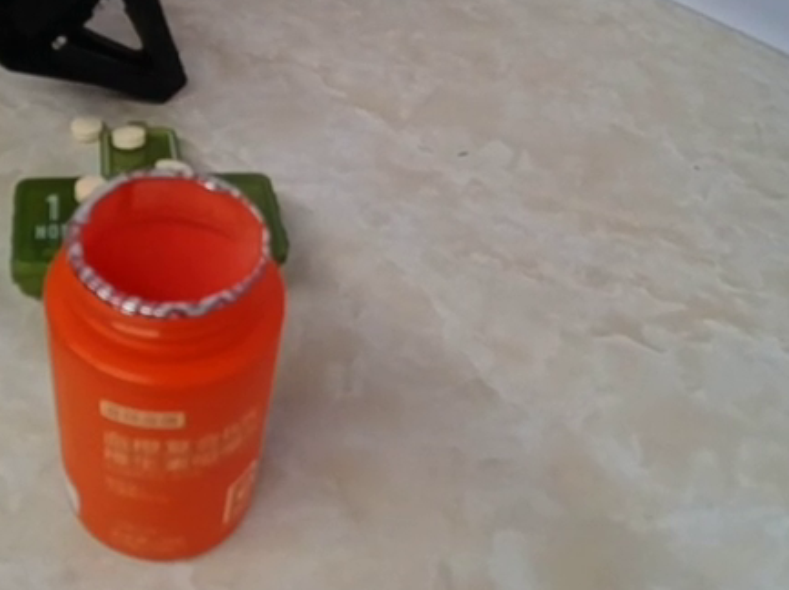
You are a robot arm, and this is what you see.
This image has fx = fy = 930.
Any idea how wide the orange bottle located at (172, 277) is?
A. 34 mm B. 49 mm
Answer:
B. 49 mm
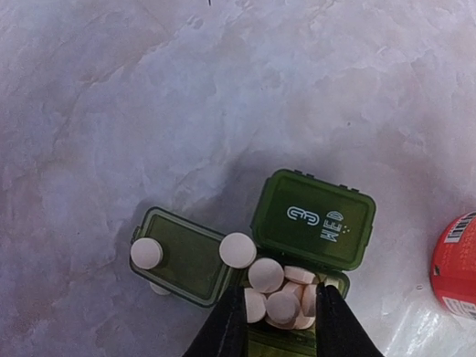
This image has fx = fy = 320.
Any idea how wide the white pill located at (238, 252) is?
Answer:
12 mm.
